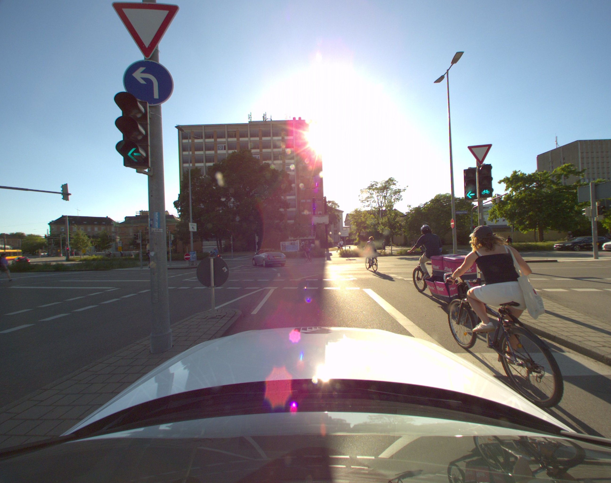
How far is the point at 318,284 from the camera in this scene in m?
8.08

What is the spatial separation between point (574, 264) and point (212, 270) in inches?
658

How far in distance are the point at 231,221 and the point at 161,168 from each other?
38.4 meters

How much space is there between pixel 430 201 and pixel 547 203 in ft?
48.9

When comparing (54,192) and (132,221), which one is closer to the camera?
(54,192)

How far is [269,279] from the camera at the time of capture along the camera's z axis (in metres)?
9.98

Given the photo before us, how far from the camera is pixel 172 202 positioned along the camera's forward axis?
134 ft

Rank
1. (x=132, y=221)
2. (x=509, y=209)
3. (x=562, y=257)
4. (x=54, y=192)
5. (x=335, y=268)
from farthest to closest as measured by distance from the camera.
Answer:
(x=132, y=221)
(x=509, y=209)
(x=562, y=257)
(x=54, y=192)
(x=335, y=268)

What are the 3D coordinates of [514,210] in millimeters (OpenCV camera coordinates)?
(32194, -4535, 35972)

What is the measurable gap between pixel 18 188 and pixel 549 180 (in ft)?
192

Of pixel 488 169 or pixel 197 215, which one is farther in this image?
pixel 197 215

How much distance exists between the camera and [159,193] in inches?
121

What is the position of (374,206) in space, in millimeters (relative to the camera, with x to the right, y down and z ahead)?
(18078, -9205, 63431)

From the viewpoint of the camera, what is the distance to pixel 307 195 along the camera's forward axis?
68833mm

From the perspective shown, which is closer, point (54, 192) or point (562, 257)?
point (54, 192)

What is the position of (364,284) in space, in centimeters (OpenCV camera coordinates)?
(186, 149, 785)

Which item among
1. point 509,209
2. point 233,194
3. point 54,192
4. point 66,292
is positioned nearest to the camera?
point 66,292

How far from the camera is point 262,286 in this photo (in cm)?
808

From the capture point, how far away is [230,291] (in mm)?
7329

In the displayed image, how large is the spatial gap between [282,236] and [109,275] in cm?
3416

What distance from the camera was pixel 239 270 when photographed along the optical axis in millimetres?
14679

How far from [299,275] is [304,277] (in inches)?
18.1

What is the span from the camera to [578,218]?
26160 millimetres
